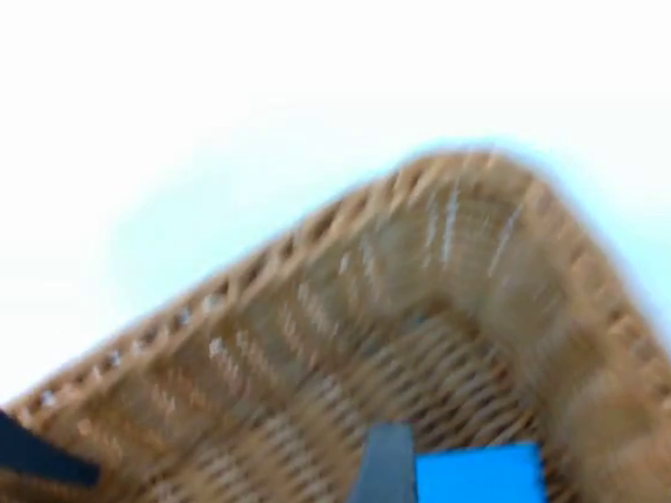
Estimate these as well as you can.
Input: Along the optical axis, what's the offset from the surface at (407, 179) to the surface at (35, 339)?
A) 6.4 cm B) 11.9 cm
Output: A
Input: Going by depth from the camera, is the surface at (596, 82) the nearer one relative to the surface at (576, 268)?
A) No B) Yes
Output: A
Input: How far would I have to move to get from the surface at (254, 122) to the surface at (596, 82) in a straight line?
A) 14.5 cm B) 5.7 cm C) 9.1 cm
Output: A
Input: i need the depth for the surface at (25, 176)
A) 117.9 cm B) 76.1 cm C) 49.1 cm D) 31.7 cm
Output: D
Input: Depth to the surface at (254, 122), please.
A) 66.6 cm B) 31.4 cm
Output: B
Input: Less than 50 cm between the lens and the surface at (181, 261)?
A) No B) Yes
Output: B
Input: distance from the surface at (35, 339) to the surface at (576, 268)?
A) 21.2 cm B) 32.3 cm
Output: A
